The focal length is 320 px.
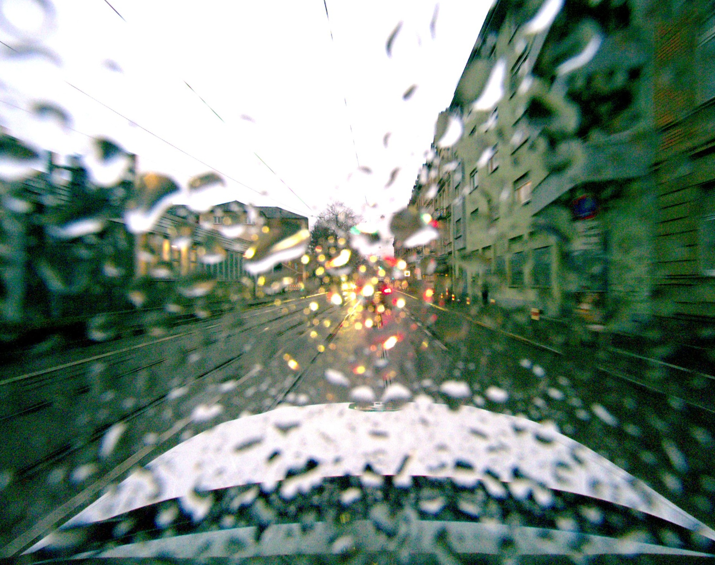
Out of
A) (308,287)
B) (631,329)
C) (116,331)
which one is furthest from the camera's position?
(308,287)

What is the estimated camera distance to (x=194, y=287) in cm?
2379

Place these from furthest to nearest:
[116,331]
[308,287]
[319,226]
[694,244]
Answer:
[308,287] > [319,226] > [116,331] > [694,244]

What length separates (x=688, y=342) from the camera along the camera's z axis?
665cm

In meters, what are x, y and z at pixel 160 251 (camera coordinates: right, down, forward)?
(-12.11, -1.89, 20.24)

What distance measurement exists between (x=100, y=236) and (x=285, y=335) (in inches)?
389

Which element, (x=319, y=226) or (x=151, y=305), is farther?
(x=319, y=226)

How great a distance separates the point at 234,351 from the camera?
730 centimetres

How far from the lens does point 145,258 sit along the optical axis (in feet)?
62.4

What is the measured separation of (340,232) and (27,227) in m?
47.1

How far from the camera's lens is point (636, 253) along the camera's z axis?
806 centimetres

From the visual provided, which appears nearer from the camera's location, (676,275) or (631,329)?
(676,275)

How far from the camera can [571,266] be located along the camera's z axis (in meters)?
7.37

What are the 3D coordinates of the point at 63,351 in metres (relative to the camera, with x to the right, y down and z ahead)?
(-7.37, 1.71, 8.35)

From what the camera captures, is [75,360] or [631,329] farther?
[631,329]

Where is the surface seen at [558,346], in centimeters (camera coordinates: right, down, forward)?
(457, 144, 708)

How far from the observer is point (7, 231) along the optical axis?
12.0 metres

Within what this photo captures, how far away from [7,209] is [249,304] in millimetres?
12794

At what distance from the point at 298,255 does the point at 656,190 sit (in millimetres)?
58319

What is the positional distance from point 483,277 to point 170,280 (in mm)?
20217

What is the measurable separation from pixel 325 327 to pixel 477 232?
14.3 meters

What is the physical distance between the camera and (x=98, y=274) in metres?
15.7

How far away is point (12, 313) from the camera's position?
1206 centimetres
